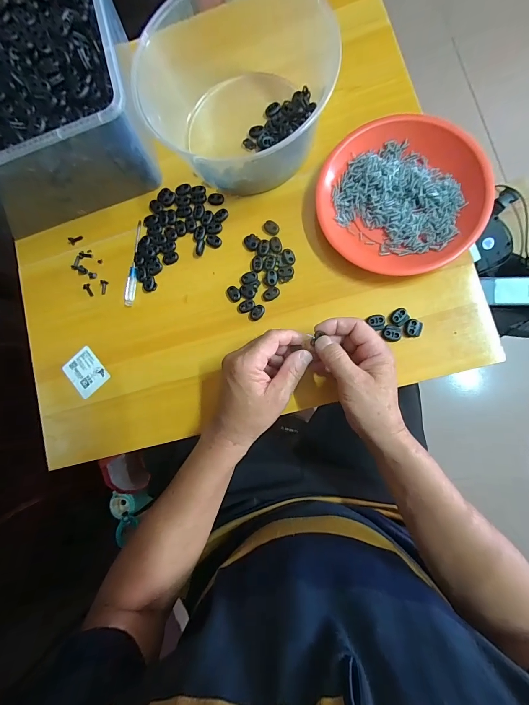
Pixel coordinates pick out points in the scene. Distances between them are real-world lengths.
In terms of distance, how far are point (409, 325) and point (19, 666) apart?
77.9cm

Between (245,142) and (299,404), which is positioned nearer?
(299,404)

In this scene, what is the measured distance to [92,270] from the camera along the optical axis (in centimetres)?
45.7

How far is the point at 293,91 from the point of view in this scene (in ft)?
1.425

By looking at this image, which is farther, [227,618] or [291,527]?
[291,527]

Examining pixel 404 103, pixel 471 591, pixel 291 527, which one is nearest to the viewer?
pixel 471 591

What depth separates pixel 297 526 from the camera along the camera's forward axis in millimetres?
368

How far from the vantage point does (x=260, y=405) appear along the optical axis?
12.40 inches

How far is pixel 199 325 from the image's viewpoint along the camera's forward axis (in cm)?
42.6

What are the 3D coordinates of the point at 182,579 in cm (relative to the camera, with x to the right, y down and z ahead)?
(-8.9, 24.6, 34.4)

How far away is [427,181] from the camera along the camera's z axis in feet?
1.238

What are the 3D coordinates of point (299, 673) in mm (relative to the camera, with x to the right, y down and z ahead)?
(23, 210, 208)

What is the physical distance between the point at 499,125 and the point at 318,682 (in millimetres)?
1893

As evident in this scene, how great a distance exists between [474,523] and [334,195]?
15.32 inches

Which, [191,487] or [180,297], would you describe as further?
[180,297]

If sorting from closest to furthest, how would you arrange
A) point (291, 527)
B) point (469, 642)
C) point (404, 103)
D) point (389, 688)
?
point (389, 688), point (469, 642), point (291, 527), point (404, 103)

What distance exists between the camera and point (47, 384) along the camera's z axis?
44.1cm

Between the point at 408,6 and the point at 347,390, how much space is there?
76.70 inches

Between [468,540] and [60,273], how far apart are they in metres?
0.585

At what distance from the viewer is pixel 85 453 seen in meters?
0.427

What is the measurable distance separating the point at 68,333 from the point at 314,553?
41.7 centimetres

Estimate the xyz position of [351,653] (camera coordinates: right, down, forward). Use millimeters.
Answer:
(59, 206, 218)

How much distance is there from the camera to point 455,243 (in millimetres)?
367
